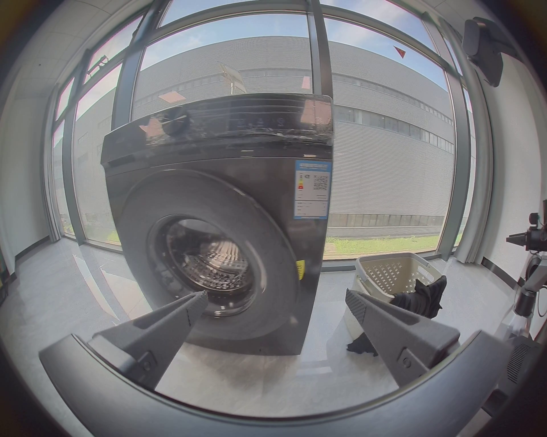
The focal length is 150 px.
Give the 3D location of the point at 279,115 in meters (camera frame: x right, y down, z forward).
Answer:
(0.011, -0.157, 0.198)

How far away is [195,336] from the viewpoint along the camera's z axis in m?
0.432

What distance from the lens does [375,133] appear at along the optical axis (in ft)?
2.177

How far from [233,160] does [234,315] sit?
0.360 metres

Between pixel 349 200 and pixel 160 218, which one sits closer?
pixel 160 218

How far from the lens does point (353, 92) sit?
1.925 feet

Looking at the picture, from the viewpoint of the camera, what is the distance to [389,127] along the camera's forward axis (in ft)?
2.132

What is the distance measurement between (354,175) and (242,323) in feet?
2.877

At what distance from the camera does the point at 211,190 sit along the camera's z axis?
0.234 m

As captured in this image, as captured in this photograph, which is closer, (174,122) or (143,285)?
(174,122)

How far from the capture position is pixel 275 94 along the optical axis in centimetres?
19.4

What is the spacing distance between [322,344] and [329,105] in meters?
0.782

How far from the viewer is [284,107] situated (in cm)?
19.6

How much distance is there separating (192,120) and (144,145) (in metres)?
0.125

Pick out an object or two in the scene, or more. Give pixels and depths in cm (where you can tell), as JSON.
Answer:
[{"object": "round door", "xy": [208, 268]}, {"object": "washing machine", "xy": [228, 170], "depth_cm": 23.4}]

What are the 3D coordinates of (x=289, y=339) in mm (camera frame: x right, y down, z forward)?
(54, 377, 379)

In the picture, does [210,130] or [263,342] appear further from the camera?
[263,342]

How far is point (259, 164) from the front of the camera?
0.744ft
